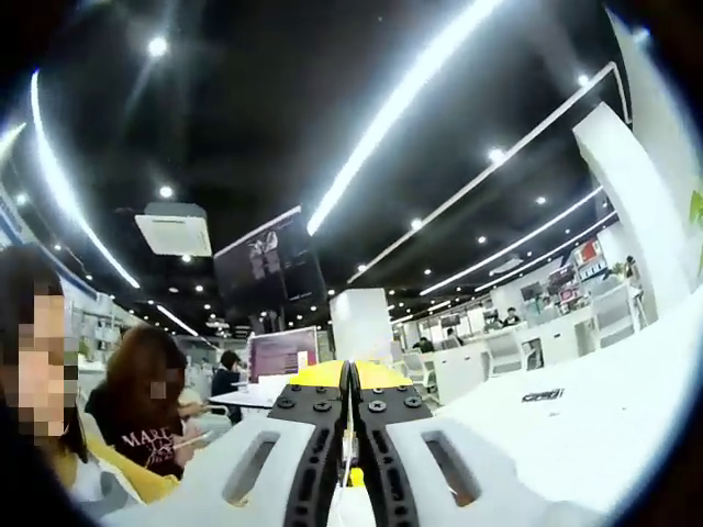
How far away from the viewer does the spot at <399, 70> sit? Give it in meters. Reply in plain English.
The spot at <399, 70> sits 1.37m from the camera.
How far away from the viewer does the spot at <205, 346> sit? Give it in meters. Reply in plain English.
The spot at <205, 346> sits 4.97m from the camera.
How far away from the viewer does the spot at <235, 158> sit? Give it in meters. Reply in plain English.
The spot at <235, 158> sits 1.92m from the camera.
